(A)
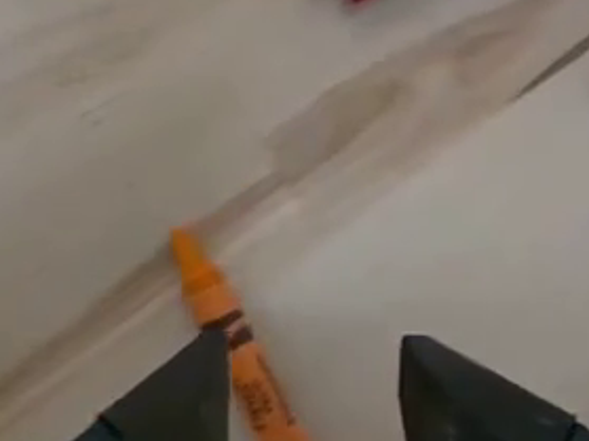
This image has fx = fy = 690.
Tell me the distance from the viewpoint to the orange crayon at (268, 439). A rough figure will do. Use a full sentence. The camera sees the orange crayon at (268, 439) at a depth of 125 millimetres.
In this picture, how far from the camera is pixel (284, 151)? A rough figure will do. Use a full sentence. The distance from the camera to pixel (284, 151) is 136 millimetres.
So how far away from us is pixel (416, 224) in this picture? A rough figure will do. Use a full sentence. Along the camera's viewing axis, pixel (416, 224) is 139 millimetres out.
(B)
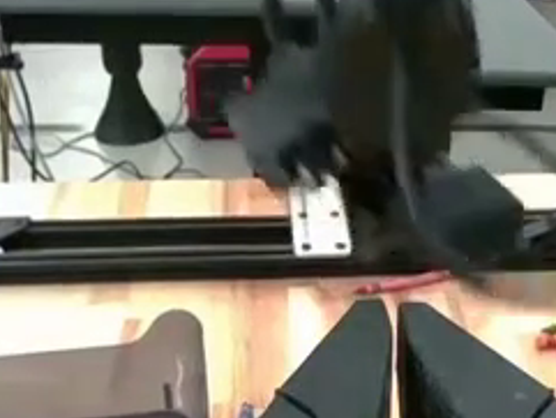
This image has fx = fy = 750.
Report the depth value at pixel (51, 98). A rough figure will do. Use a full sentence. Along the camera's viewing axis, pixel (51, 98) is 3146 millimetres out.
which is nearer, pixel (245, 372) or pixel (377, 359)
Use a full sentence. Of pixel (377, 359) and pixel (245, 372), the one nearer the lens is pixel (377, 359).
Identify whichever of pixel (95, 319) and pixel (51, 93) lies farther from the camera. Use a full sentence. Looking at pixel (95, 319) and pixel (51, 93), the one further back is pixel (51, 93).
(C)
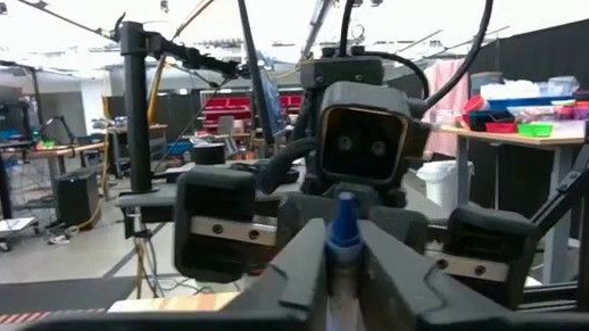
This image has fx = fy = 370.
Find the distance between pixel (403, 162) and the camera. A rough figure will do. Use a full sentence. Relative to the camera, pixel (403, 162) sits at a depth of 200 millimetres.
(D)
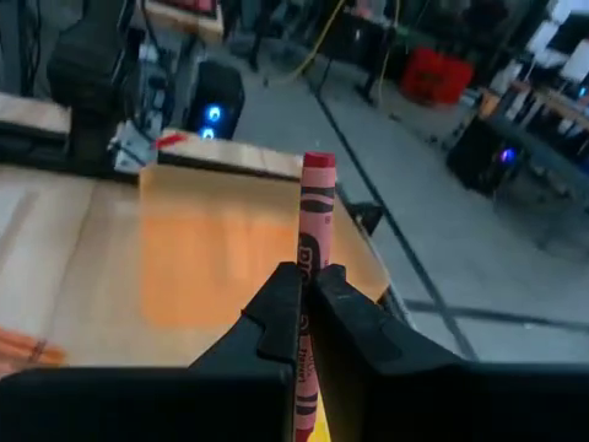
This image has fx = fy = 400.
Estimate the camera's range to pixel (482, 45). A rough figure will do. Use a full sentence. Along the camera's viewing axis, pixel (482, 45) is 5066 millimetres out.
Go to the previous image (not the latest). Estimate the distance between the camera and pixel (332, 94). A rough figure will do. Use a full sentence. Pixel (332, 94) is at a depth of 197 millimetres.
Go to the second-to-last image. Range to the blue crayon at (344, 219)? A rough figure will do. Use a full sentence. Measured from the camera, the blue crayon at (344, 219) is 91 millimetres away.
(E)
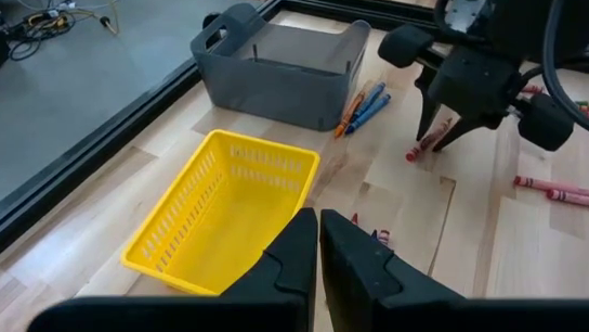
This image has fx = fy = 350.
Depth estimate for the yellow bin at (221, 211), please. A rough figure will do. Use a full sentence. The distance from the camera to the yellow bin at (221, 211) is 346 millimetres.
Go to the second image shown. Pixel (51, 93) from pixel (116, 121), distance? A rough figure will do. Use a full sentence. The Euclidean distance from pixel (51, 93) to pixel (116, 121) measures 561 millimetres.
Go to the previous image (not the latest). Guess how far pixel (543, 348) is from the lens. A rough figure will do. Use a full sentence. Pixel (543, 348) lies at roughly 2010 millimetres from the camera.
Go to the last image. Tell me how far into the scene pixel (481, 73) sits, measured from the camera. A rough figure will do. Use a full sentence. Relative to the camera, pixel (481, 73) sits at a depth of 282 millimetres.
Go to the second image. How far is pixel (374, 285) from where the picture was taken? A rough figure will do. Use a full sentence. The estimated depth of pixel (374, 285) from the camera is 637 millimetres.
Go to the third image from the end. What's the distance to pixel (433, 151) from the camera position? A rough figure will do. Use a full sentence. Judging by eye, pixel (433, 151) is 3770 millimetres from the camera.
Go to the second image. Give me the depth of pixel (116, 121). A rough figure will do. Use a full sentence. Relative to the camera, pixel (116, 121) sits at a depth of 2763 millimetres.
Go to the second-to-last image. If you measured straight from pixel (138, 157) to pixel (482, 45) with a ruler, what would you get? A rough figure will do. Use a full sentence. The straight-line distance between pixel (138, 157) and pixel (482, 45) is 5609 millimetres.
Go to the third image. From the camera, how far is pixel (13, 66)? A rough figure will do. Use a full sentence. Pixel (13, 66) is at a depth of 4372 millimetres.
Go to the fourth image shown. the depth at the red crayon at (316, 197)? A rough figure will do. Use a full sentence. The red crayon at (316, 197) is at a depth of 100 millimetres.
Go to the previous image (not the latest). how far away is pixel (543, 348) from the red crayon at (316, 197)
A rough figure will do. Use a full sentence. The actual distance between the red crayon at (316, 197) and pixel (543, 348) is close to 2346 millimetres.
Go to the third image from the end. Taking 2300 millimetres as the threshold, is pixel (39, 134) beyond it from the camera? yes
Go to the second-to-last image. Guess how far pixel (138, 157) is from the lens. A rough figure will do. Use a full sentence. Pixel (138, 157) has a depth from the camera of 530 millimetres.
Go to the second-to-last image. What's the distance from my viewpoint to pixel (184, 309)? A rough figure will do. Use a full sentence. In camera coordinates, pixel (184, 309) has a depth of 386 millimetres.
